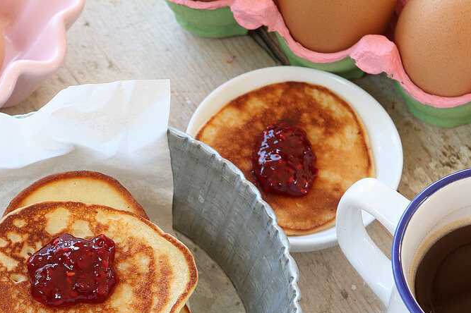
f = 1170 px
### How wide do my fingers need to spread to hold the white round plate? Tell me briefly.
My estimate is 10.1 cm.

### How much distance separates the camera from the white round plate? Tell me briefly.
That's 60.9 cm.

